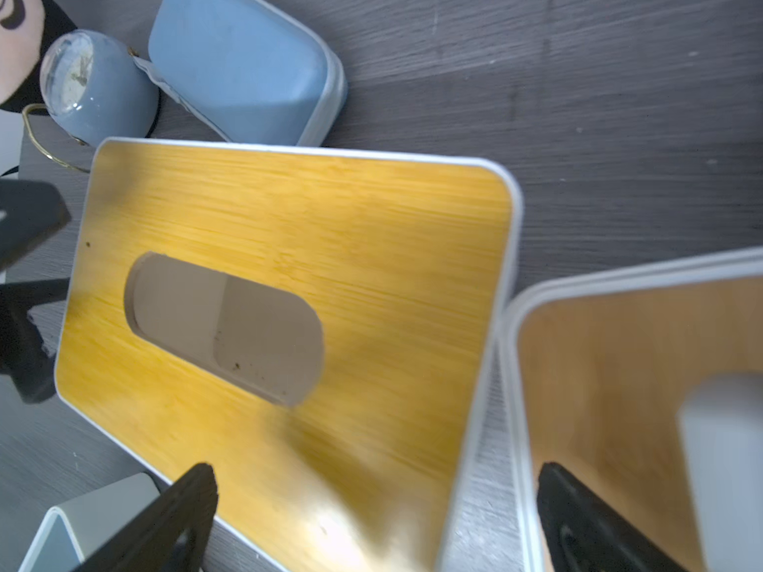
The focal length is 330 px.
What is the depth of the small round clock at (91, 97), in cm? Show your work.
True size: about 8.3 cm
Edges: (61, 128), (134, 55)
Size in the image = sqrt((134 - 61)^2 + (128 - 55)^2) = 103 px
Distance = focal length * true size / size in the image = 330 * 8.3 / 103 = 26.6 cm
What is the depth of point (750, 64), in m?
0.138
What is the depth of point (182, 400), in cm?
13.0
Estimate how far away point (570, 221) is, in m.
0.163
